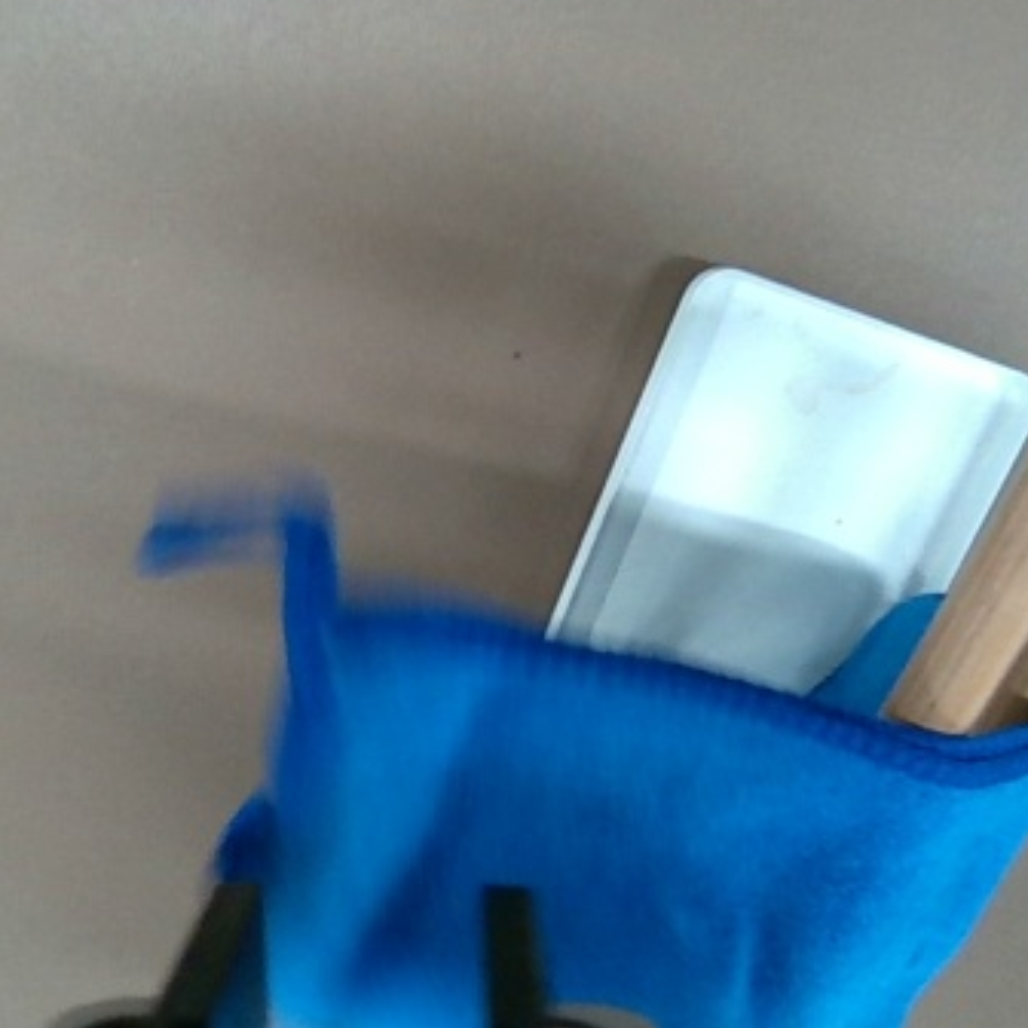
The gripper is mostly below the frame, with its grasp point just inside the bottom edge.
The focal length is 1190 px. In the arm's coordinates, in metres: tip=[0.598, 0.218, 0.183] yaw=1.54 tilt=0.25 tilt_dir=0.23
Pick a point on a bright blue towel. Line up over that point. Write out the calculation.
Bright blue towel: pixel (680, 852)
Going straight down, the gripper lands at: (368, 958)
Offset right in the picture ~ 0.052 m
Offset up in the picture ~ 0.002 m
Picture right, in the arm's axes = (cos(yaw), sin(yaw)) = (cos(1.54), sin(1.54)) = (0.031, 1.000)
Picture up, in the arm's axes = (-sin(yaw), cos(yaw)) = (-1.000, 0.031)
Move = offset right * picture right + offset up * picture up = 0.052 * (0.031, 1.000) + 0.002 * (-1.000, 0.031) = (0.000, 0.052) m
New position = tip + move = (0.598, 0.218) + (0.000, 0.052) = (0.598, 0.270) m
Length of the move = sqrt(0.000**2 + 0.052**2) = 0.052 m
Lined up before moving (within 0.02 m)? 0.052 >= 0.02, so no
